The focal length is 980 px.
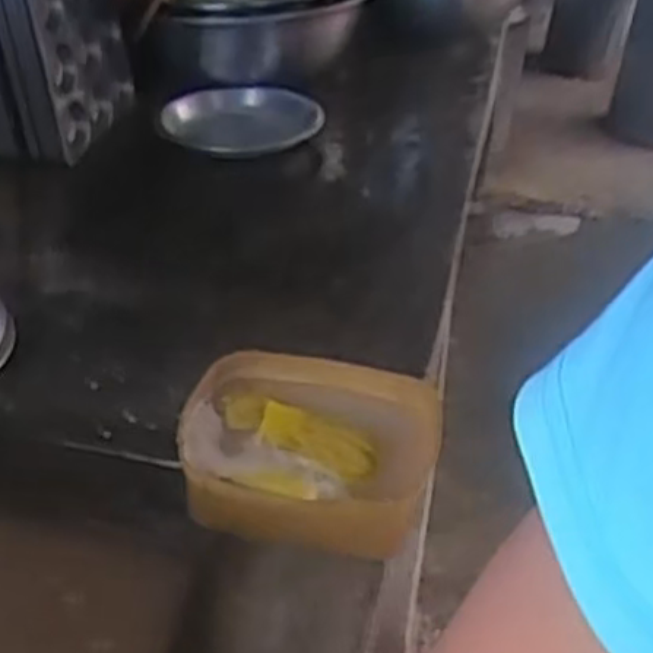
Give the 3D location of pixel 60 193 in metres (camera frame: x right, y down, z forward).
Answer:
(-0.343, -0.171, 1.258)

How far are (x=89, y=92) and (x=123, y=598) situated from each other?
0.80 metres

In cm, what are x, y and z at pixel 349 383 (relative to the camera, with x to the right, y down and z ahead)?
(2.0, 5.0, 85.4)

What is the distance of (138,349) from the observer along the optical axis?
3.261ft

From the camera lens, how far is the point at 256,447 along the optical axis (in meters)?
0.78

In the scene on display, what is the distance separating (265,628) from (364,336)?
410 millimetres

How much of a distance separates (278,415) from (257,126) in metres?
0.81

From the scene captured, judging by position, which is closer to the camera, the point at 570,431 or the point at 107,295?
the point at 570,431

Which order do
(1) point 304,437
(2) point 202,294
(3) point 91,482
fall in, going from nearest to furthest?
(1) point 304,437 < (3) point 91,482 < (2) point 202,294

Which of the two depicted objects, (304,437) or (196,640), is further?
(304,437)

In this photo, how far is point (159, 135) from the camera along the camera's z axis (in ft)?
4.48

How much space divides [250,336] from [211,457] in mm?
279

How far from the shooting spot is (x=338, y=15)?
1.47m

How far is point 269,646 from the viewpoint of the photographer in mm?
687

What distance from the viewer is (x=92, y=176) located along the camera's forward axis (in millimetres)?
1287

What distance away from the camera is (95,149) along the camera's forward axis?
1324mm

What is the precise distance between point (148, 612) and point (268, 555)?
0.12m

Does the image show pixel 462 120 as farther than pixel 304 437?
Yes

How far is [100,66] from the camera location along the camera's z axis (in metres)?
1.38

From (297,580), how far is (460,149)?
0.88 meters

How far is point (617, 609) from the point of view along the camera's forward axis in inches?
9.03

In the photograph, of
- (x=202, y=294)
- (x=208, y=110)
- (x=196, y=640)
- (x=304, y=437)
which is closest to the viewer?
(x=196, y=640)

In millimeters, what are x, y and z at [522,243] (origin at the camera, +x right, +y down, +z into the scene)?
(552, -232, 2874)
